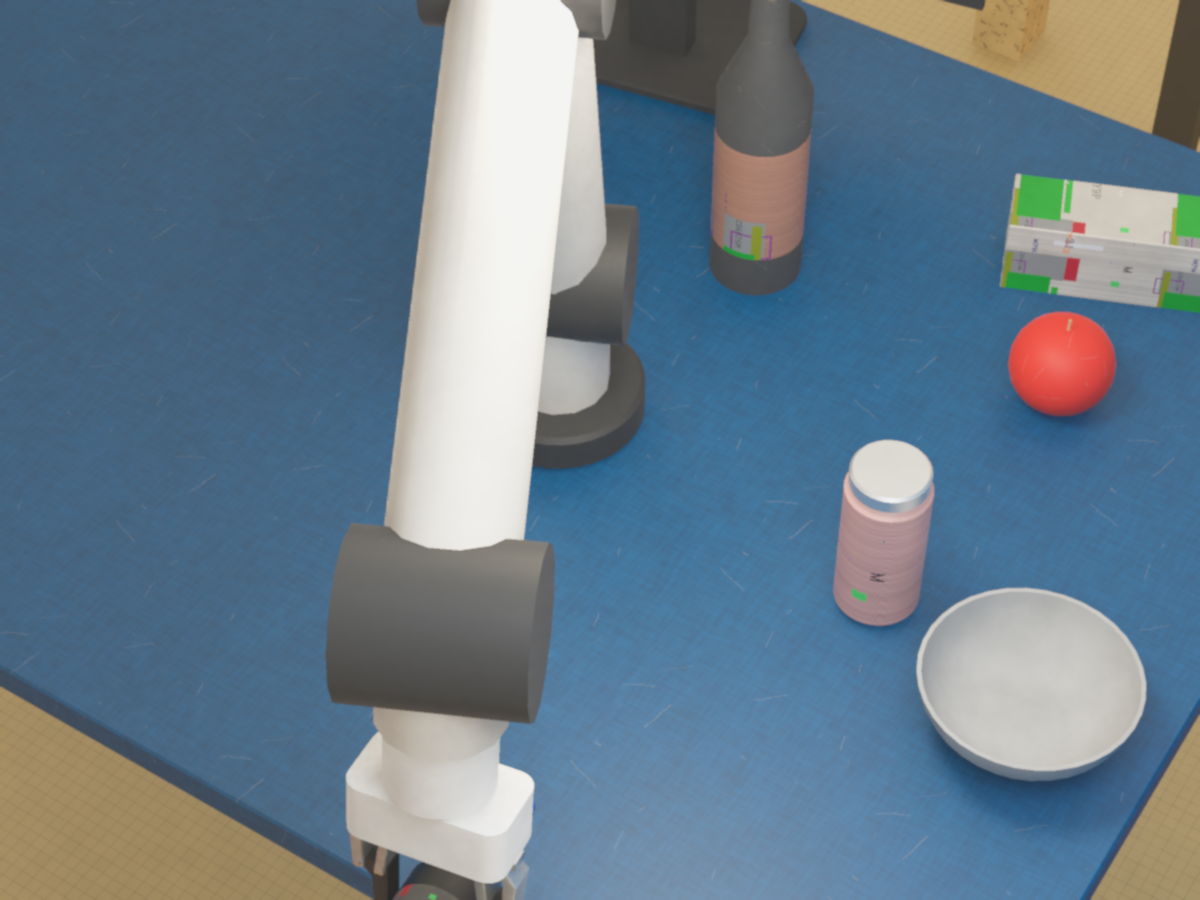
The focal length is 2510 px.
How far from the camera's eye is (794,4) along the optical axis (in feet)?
7.574

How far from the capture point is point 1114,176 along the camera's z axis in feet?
7.097

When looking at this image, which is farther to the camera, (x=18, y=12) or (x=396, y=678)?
(x=18, y=12)

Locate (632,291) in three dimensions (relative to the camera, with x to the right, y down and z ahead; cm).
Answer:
(2.4, -11.9, 189.3)

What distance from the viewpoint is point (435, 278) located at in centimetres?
143.6

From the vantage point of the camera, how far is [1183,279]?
2.027m

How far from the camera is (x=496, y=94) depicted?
1.457 meters

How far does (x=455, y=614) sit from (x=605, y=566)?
0.515 meters

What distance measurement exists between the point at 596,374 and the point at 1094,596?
0.408m

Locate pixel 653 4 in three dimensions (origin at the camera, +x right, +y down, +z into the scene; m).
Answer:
(0.047, -0.395, 2.229)

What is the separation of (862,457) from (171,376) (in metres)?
0.586

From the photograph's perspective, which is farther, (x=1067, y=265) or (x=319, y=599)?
(x=1067, y=265)

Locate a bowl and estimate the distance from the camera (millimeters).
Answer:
(1030, 683), 1794 millimeters

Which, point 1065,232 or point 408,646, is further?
point 1065,232

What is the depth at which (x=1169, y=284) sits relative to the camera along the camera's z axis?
6.672 feet

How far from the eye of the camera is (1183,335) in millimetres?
2034

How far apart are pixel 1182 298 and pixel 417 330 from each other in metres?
0.839

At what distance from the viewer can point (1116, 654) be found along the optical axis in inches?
69.64
